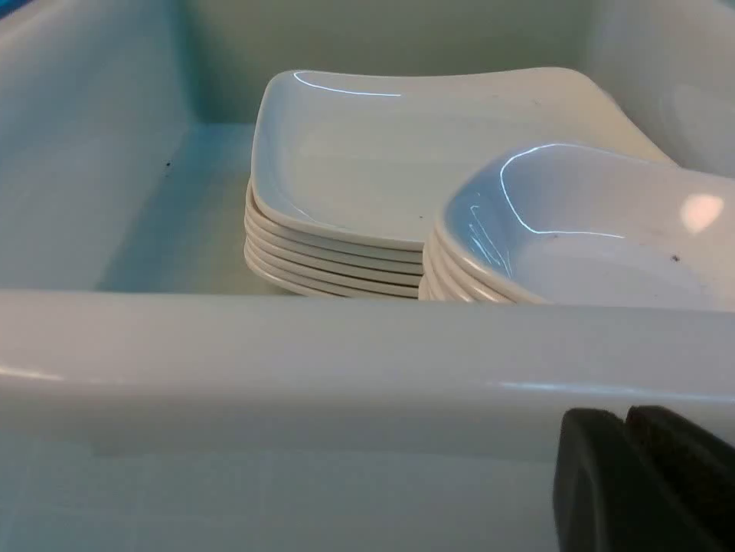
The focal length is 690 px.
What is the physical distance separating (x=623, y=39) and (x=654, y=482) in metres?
0.456

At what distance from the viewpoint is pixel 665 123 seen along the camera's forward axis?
0.411m

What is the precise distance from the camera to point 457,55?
1.791 feet

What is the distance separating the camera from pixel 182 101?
1.756ft

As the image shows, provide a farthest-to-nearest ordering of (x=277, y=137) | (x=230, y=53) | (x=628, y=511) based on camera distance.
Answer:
1. (x=230, y=53)
2. (x=277, y=137)
3. (x=628, y=511)

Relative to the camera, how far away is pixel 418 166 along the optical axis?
1.329 ft

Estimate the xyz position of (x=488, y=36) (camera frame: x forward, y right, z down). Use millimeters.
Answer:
(537, 92, -184)

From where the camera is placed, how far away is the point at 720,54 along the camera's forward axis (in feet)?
1.174

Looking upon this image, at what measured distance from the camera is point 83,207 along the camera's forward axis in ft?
1.198

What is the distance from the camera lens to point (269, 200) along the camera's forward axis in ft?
1.115

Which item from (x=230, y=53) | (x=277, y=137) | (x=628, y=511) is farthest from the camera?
(x=230, y=53)

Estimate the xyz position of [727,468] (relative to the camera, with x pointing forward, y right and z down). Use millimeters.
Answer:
(90, 46, 25)

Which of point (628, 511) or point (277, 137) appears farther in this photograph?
point (277, 137)

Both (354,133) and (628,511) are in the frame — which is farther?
(354,133)

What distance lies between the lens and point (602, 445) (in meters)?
0.100

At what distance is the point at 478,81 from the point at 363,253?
216mm

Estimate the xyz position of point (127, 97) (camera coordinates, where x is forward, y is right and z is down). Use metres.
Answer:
(0.426, -0.148, -0.110)

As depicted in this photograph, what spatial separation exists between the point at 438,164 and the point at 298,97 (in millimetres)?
109

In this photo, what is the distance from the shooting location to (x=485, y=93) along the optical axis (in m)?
0.474

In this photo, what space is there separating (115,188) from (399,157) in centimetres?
17.0

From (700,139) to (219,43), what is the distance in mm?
359

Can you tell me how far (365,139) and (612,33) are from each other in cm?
21.1
